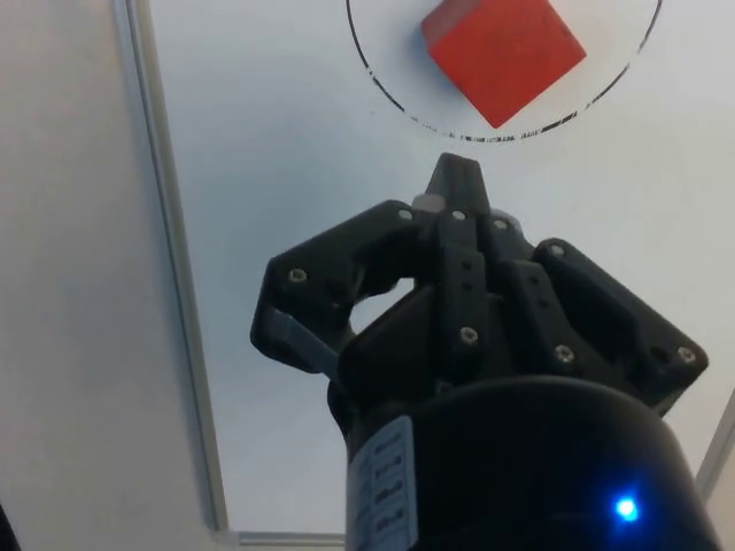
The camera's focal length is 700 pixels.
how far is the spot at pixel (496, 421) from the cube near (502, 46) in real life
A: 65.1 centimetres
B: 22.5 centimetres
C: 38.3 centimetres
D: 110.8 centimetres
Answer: B
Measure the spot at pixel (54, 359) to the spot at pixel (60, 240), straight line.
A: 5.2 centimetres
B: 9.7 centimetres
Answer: B
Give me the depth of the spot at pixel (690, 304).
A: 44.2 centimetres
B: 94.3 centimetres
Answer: A
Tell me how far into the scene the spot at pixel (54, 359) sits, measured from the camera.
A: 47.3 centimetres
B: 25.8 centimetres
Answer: A
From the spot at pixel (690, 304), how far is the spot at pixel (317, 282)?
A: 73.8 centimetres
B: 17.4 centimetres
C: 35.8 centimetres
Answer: C
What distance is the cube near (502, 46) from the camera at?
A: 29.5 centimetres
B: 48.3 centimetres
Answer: A
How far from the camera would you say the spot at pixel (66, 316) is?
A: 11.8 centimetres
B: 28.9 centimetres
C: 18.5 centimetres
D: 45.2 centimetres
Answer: D
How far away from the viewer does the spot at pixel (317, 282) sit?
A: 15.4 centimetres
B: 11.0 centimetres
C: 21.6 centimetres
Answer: A
